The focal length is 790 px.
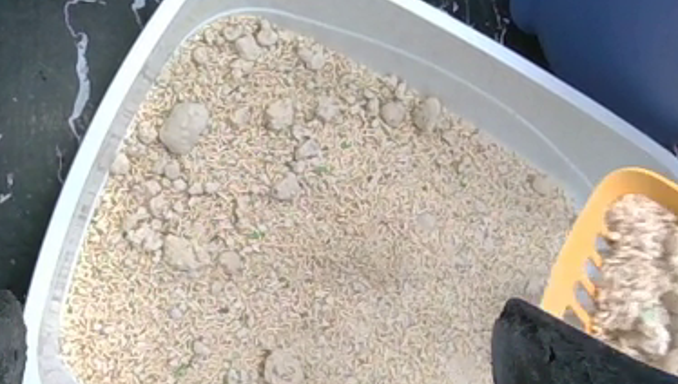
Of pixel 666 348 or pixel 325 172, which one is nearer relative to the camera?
pixel 666 348

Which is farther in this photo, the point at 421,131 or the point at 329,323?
the point at 421,131

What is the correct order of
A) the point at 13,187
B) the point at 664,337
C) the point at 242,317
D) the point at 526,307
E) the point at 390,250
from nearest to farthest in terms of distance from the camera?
the point at 526,307 < the point at 664,337 < the point at 13,187 < the point at 242,317 < the point at 390,250

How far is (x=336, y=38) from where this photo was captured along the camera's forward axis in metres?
0.460

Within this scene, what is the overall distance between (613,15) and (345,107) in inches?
6.08

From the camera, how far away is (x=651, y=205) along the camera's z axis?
0.260 metres

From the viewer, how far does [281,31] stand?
1.495 ft

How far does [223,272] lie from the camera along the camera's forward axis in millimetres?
435

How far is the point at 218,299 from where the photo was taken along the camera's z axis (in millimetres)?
434

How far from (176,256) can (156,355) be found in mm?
57

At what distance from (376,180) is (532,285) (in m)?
0.133

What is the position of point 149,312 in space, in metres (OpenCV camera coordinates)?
(-0.103, 0.065, 0.417)

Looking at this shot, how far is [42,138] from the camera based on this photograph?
416 mm

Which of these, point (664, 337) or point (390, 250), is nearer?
point (664, 337)

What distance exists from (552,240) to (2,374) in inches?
17.62

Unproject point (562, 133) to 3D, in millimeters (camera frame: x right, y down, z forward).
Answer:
(133, -35, 485)

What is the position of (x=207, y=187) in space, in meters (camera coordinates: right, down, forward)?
(-0.073, -0.002, 0.429)

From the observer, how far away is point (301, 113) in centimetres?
45.8

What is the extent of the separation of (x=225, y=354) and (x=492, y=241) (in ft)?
0.613

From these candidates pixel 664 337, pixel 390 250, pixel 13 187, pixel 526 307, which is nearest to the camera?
pixel 526 307

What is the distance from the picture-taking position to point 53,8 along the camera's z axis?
1.381 feet

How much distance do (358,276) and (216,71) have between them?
14.6 cm

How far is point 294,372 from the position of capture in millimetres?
448
